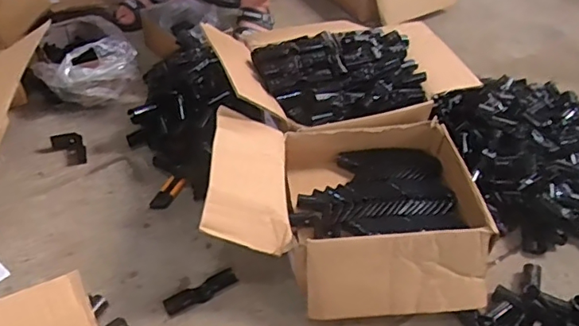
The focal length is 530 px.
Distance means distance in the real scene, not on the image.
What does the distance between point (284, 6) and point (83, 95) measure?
0.75 metres

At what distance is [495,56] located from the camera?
1483 millimetres

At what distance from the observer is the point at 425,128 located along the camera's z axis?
104.6 cm

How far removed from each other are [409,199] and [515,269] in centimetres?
23.5

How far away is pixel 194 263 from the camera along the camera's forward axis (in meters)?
0.93

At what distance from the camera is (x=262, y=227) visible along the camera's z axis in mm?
831

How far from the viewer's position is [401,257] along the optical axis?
2.749ft

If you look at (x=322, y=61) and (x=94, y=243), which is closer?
(x=94, y=243)

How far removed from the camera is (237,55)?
109.3 centimetres

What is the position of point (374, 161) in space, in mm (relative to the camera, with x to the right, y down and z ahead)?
(171, -4, 1069)

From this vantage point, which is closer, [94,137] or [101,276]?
[101,276]

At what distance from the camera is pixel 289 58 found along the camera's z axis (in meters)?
1.08

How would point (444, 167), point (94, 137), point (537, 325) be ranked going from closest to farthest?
point (537, 325) → point (444, 167) → point (94, 137)

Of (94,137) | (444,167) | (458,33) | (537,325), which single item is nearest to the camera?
(537,325)

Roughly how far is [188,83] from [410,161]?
49.5 centimetres

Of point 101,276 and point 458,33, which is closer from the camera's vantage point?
point 101,276

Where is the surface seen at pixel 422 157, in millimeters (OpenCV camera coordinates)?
(264, -12, 1047)

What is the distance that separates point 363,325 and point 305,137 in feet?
1.20

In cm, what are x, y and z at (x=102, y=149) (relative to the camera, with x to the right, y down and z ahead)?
(-40.0, -2.8, 113.4)

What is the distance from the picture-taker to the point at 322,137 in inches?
40.96

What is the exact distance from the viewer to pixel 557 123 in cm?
118.2

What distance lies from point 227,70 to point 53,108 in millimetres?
487

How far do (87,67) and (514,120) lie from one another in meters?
0.95
